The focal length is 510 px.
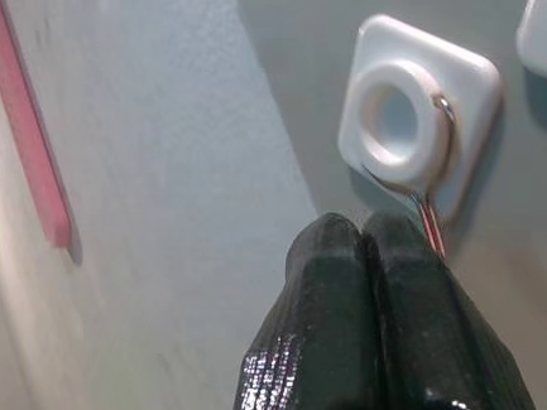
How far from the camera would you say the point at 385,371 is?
63mm

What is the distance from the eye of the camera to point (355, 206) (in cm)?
14.3

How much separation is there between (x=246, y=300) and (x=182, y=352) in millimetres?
120

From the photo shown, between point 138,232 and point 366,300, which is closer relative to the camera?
point 366,300

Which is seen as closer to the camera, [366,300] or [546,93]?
[366,300]

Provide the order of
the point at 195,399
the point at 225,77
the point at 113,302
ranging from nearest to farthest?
the point at 225,77
the point at 195,399
the point at 113,302

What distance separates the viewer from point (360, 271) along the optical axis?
0.241ft

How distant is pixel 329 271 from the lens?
0.233ft

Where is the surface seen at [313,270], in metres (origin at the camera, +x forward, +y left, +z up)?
(0.072, -0.006, -0.009)

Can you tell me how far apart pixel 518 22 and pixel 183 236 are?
21.3 centimetres

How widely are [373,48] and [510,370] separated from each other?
80mm

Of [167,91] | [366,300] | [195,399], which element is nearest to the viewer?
[366,300]

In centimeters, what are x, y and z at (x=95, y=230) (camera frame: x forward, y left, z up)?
(45.5, 15.1, -2.2)

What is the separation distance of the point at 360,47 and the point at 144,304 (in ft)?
1.000

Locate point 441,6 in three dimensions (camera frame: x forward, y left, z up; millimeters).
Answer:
(103, -35, 41)

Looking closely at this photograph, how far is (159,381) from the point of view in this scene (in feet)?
1.279

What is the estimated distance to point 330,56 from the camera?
0.137 m

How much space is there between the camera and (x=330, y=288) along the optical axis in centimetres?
6.8

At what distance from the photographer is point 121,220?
37.9 cm

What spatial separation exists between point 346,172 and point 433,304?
82 millimetres

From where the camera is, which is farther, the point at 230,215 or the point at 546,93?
the point at 230,215

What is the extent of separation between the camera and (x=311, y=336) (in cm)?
6.2

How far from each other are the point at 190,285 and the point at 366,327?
9.03 inches
